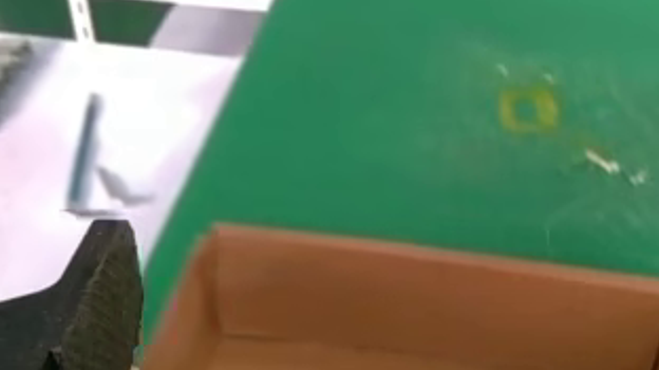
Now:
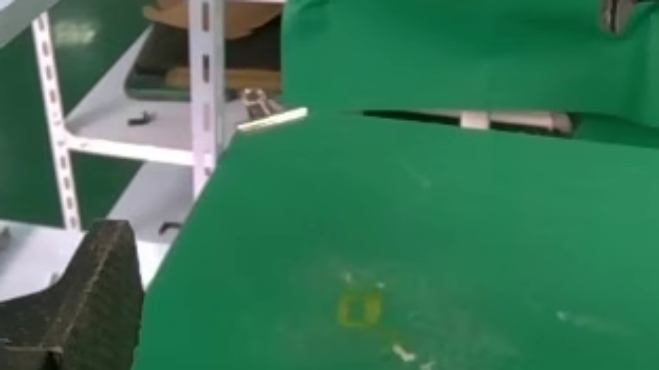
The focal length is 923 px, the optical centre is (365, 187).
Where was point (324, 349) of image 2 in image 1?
[491, 158]
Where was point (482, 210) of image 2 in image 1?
out of view
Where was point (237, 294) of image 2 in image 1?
[358, 91]
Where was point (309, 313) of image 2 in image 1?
[461, 113]
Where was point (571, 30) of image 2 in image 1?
out of view
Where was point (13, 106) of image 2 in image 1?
out of view
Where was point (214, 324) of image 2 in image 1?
[332, 128]
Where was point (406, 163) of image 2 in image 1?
out of view
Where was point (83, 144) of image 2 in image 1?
out of view
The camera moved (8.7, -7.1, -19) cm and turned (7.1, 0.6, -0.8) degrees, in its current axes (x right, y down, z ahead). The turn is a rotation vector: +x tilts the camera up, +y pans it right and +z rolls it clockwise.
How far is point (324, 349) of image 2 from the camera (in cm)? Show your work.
In image 1: (491, 158)
Lens distortion: small
Corrected for the turn = (491, 158) rotated by (-7.1, -0.6, 0.8) degrees = (481, 274)
Disparity in x = 481 - 324 = 157 px
Pixels from centre = 481 - 365 = 116 px
Depth = (focal length * move right - pixels from centre * move ahead) / disparity = (923 * 8.7 - 116 * (-19)) / 157 = (8030.1 - (-2204)) / 157 = 10234.1 / 157 = 65.2 cm
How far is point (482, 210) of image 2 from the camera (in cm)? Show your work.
In image 1: out of view, so can't triangulate
Depth by eye ~ 80.3 cm
